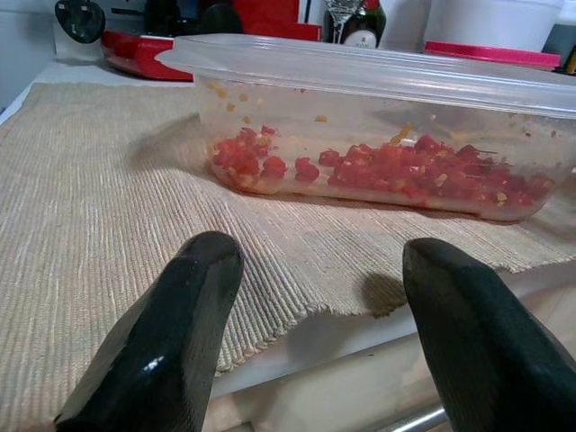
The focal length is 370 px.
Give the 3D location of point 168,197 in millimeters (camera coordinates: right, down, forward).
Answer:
(-51, -7, 153)

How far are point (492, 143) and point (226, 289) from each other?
0.401 feet

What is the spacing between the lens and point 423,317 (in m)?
0.09

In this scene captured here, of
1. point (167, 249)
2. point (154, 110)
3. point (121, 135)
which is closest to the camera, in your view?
point (167, 249)

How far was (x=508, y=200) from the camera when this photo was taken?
159 mm

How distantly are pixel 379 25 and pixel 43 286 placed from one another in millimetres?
623

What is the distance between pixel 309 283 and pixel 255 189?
0.225ft

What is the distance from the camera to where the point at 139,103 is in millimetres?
312

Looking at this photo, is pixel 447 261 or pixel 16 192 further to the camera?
pixel 16 192

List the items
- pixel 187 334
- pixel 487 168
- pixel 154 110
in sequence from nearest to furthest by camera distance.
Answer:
pixel 187 334 → pixel 487 168 → pixel 154 110

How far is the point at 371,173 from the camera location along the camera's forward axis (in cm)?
15.7

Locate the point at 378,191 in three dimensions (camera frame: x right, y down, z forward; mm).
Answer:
(38, -10, 160)

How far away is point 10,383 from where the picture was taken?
0.240 ft

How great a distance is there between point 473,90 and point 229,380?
12.4 centimetres

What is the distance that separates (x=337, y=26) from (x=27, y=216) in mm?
543

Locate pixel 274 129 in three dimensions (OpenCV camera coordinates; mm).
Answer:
(-7, -35, 150)

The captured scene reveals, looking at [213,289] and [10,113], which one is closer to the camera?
[213,289]

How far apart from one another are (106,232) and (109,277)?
2.7cm

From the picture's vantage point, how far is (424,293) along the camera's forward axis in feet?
0.30

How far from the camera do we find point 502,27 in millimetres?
536

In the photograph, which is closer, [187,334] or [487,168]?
[187,334]

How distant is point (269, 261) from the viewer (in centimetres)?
11.1

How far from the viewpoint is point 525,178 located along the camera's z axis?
15.4cm
